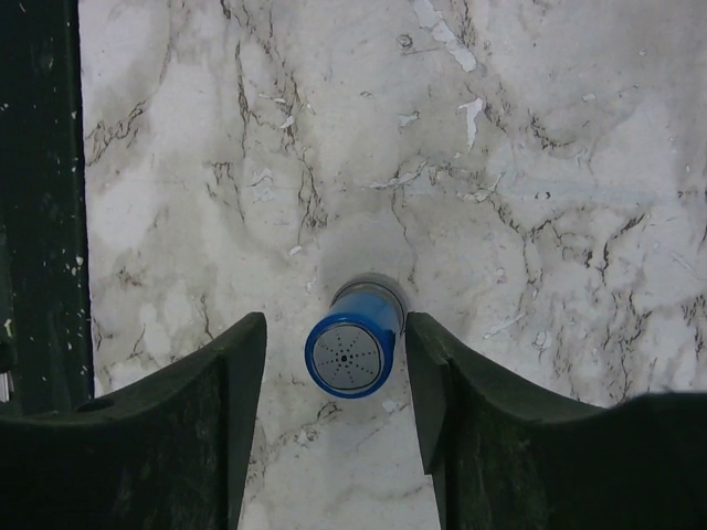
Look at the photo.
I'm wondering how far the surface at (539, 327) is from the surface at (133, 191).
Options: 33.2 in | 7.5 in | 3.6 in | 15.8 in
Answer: 7.5 in
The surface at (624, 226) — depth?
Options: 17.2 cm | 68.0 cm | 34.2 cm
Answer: 17.2 cm
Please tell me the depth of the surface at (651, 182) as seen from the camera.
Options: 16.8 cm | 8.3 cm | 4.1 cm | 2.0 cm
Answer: 16.8 cm
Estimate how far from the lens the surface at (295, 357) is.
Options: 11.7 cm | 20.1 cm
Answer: 20.1 cm
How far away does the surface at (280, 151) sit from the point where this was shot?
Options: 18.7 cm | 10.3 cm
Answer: 18.7 cm
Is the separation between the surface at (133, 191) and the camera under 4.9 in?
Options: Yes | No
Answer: No
